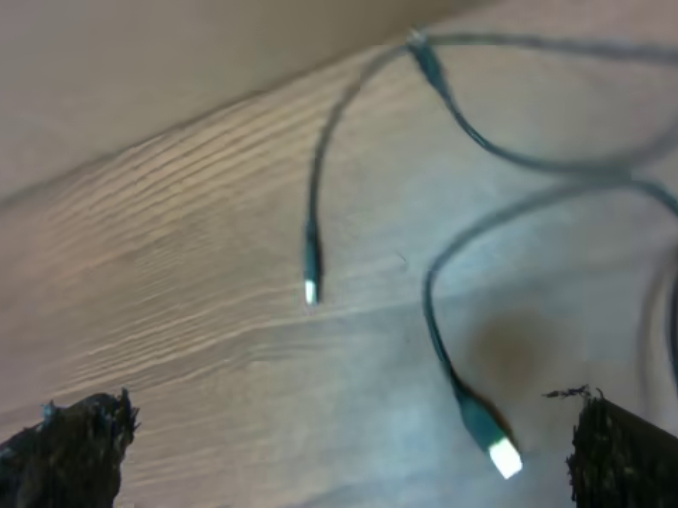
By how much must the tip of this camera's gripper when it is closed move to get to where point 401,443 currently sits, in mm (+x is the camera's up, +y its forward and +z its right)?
(-74, 165, 33)

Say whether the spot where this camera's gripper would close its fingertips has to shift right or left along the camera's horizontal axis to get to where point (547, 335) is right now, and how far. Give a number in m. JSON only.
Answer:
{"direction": "right", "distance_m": 0.109}

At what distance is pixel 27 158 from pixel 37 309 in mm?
113

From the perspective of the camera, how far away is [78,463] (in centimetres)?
7.9

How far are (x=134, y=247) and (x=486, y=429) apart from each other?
260 millimetres

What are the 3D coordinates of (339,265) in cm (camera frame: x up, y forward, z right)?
(-0.7, 28.1, 0.1)

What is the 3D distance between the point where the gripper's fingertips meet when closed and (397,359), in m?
0.175

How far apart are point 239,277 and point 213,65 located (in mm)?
131

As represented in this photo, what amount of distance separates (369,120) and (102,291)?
0.737 feet

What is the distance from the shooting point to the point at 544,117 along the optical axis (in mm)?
251

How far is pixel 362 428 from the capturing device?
26.8cm

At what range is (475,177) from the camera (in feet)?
0.856

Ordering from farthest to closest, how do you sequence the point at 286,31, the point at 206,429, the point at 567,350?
1. the point at 206,429
2. the point at 286,31
3. the point at 567,350

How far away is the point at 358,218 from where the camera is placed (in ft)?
0.920

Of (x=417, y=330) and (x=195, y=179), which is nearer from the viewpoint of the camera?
(x=417, y=330)

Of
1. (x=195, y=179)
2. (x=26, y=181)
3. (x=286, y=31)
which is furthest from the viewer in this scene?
(x=26, y=181)

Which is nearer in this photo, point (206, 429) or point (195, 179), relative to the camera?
point (206, 429)

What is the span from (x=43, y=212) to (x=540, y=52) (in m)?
0.368

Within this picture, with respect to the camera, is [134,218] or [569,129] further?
[134,218]

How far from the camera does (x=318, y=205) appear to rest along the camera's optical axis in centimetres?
28.9

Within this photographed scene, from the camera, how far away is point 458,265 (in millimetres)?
259

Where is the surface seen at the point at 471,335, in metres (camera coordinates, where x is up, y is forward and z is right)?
(-0.045, 0.253, 0.074)

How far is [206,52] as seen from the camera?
26.2 cm

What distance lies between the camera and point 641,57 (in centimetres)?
23.8

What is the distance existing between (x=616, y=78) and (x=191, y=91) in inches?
9.84

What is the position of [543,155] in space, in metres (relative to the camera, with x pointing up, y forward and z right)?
(0.055, 0.250, 0.114)

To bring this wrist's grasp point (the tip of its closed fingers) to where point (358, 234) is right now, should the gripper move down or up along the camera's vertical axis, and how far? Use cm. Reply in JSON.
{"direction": "up", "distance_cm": 4.6}
